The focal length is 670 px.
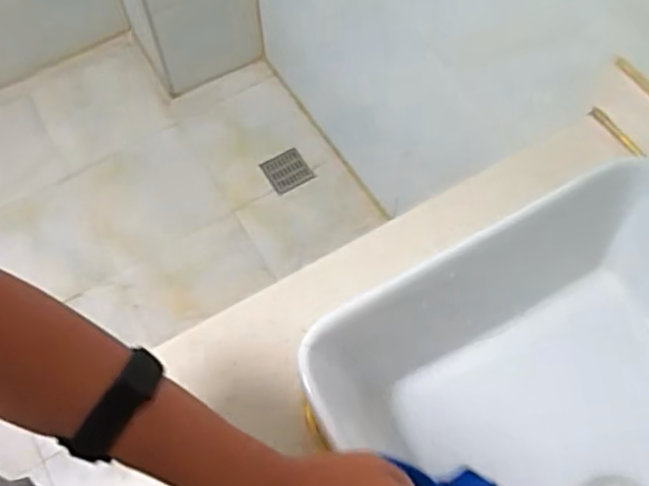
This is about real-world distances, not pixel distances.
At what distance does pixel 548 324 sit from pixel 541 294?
0.03m

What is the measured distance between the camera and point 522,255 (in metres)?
0.57

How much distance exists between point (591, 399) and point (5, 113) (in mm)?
1612

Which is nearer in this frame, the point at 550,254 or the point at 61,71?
the point at 550,254

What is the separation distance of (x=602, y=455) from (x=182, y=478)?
1.201 ft

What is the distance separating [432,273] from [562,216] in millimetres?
122

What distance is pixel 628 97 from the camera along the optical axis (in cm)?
75.1

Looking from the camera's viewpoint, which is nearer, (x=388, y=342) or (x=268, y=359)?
(x=388, y=342)

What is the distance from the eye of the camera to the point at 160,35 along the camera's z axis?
1.67 metres

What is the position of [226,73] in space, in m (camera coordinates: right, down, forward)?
(-0.263, -0.448, 1.729)

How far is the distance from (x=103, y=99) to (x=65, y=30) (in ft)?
0.64

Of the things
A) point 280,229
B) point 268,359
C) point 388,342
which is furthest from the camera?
point 280,229

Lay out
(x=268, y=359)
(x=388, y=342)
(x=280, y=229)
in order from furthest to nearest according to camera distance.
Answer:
(x=280, y=229) → (x=268, y=359) → (x=388, y=342)

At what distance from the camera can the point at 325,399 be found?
0.53 m

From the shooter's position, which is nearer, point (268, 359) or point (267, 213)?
point (268, 359)

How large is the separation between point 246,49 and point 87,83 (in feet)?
1.42

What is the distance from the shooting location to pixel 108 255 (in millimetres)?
1550

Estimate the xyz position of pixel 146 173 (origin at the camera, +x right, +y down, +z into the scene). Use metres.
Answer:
(-0.453, -0.176, 1.652)

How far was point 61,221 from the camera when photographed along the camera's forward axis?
157.6 centimetres

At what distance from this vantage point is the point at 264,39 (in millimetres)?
1646

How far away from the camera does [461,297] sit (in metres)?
0.57

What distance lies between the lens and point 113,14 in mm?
1633

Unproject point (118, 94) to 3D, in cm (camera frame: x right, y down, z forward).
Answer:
(-54.9, -39.4, 172.7)
